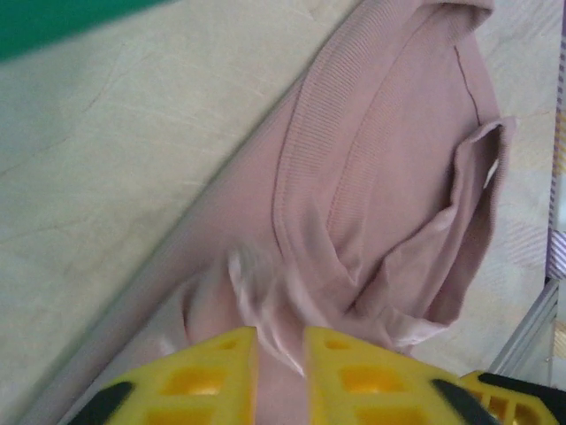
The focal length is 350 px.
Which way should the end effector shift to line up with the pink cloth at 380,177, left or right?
Right.
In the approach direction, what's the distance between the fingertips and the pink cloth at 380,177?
0.133 m.
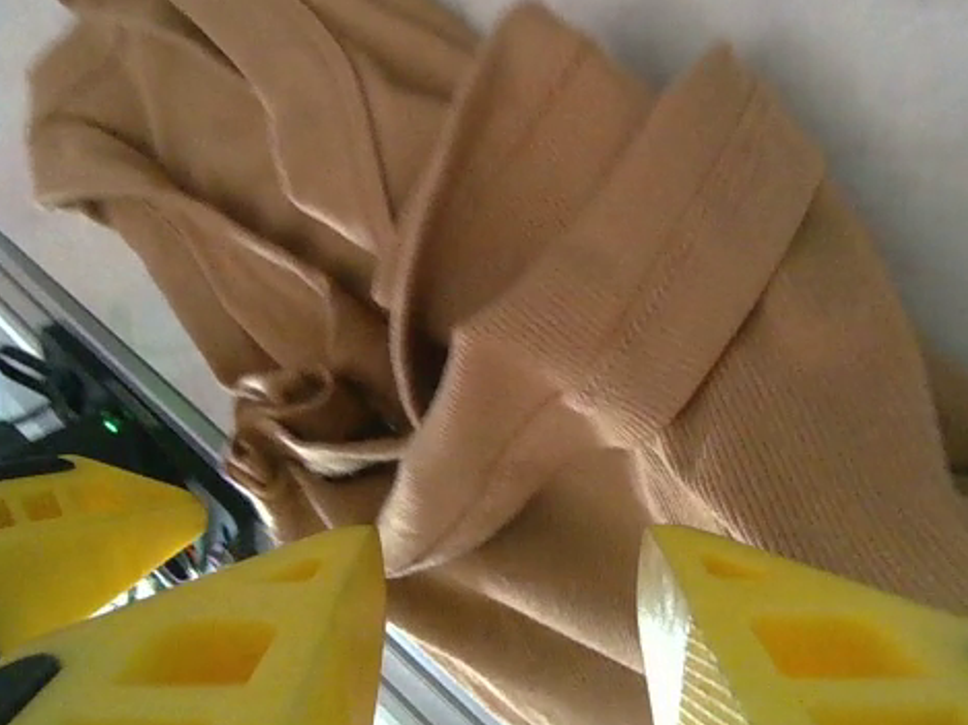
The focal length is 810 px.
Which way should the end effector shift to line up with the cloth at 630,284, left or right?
Right.
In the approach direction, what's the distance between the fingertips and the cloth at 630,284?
0.057 m.
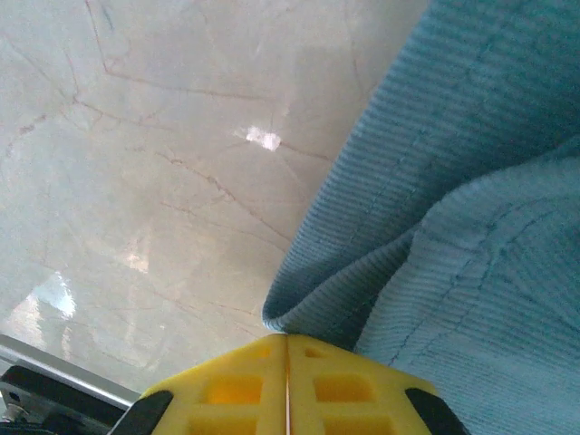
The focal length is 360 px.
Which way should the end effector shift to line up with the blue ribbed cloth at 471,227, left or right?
Right.
